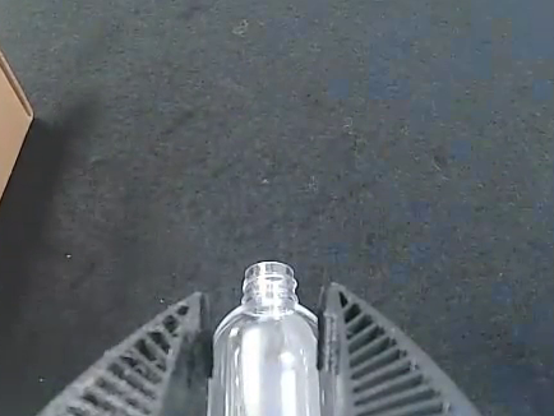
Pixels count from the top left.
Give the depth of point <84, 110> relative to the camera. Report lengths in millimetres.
about 305mm

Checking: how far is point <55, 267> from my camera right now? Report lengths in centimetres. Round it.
about 25cm

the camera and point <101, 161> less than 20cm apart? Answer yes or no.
no

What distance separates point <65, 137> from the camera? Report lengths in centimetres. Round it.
about 30cm

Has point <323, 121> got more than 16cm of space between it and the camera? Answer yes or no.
yes

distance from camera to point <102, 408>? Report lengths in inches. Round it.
about 4in

